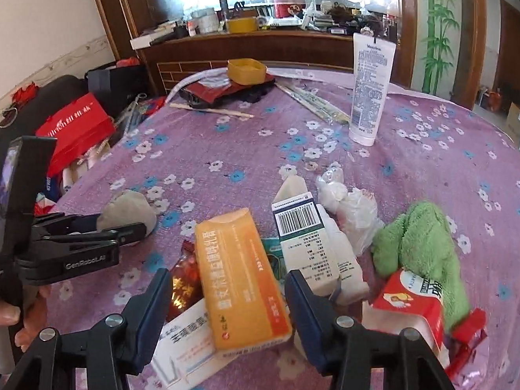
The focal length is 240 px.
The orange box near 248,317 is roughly 1.8 inches across.
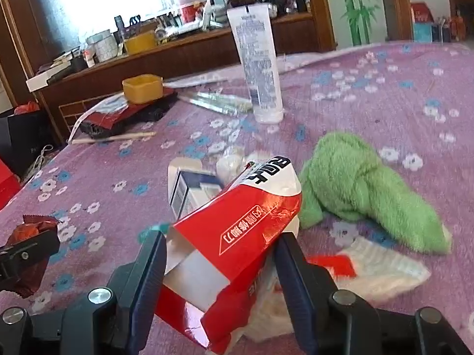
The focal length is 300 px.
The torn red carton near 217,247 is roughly 1.4 inches across.
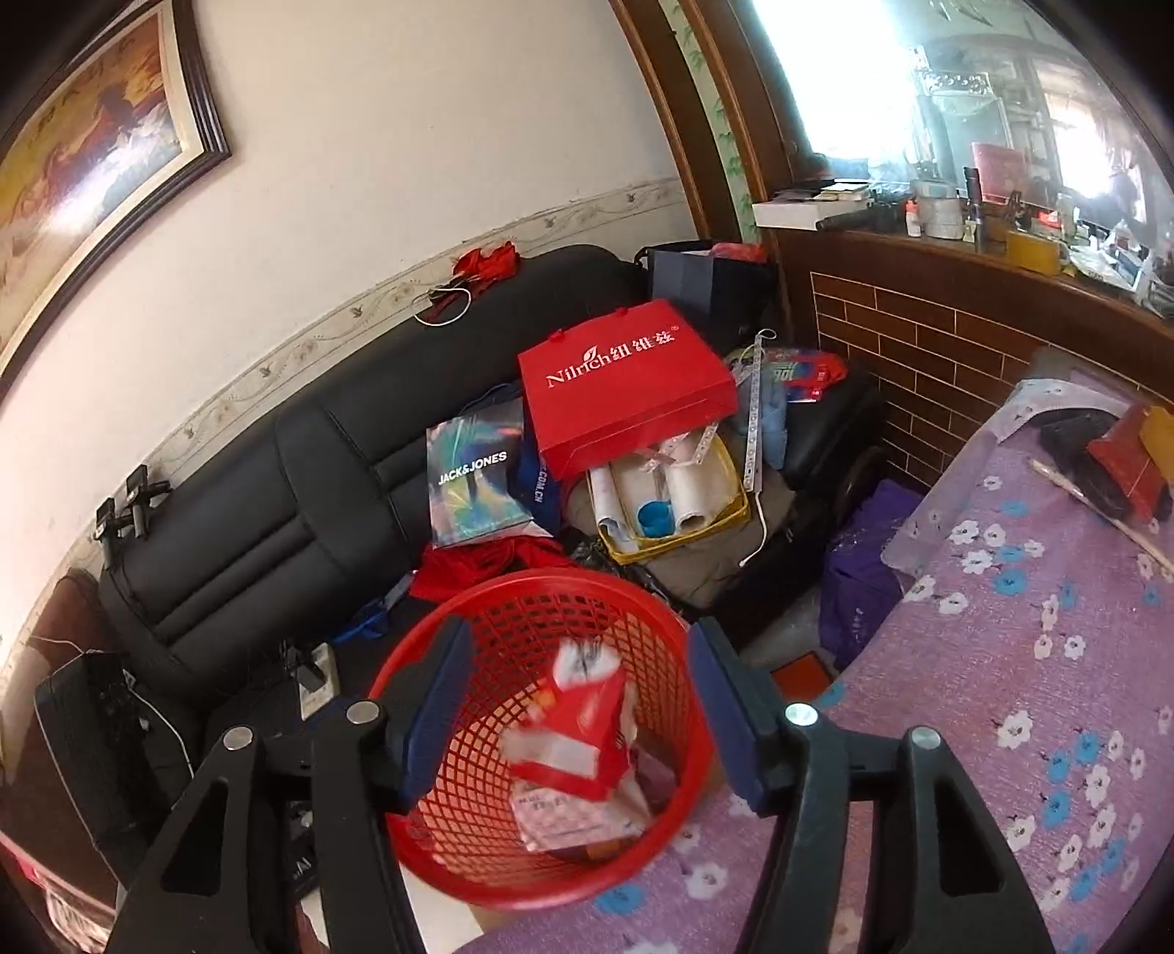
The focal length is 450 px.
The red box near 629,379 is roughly 13.6 inches across.
